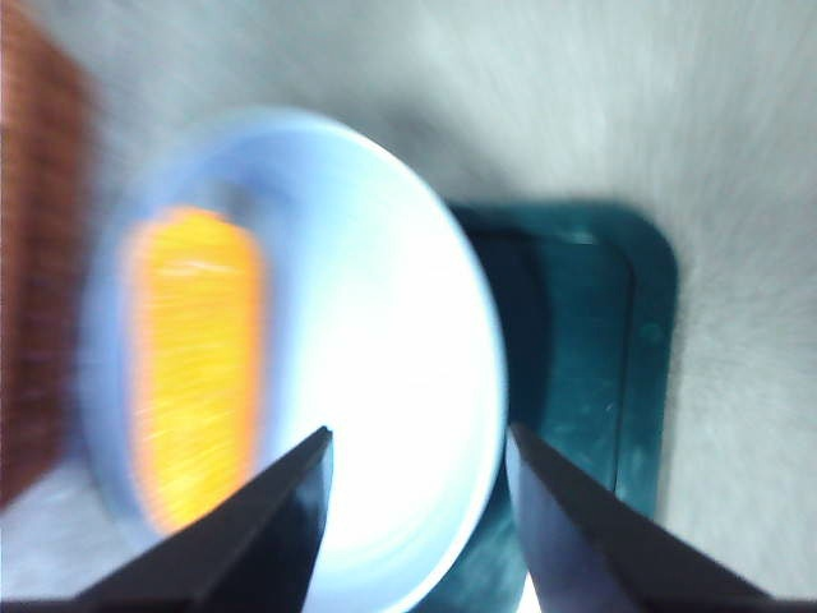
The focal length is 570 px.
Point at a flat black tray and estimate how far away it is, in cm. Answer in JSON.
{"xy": [600, 346], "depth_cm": 18.8}
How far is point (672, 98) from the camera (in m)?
0.183
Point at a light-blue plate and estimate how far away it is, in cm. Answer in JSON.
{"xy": [384, 385], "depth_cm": 22.4}
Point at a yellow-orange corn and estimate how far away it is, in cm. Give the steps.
Location: (193, 359)
Edge pixels: (132, 369), (261, 371)
Apparent size = √((261 − 132)² + (371 − 369)²) = 129 px
True size ≈ 4.9 cm
Depth = focal length × true size / apparent size = 570 × 4.9 / 129 = 21.7 cm
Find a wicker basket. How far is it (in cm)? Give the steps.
Location: (38, 256)
Edge pixels: (45, 37), (45, 470)
Apparent size = 470 − 37 = 433 px
True size ≈ 23.0 cm
Depth = focal length × true size / apparent size = 570 × 23.0 / 433 = 30.3 cm
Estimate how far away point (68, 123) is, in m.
0.313
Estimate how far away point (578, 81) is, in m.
0.197
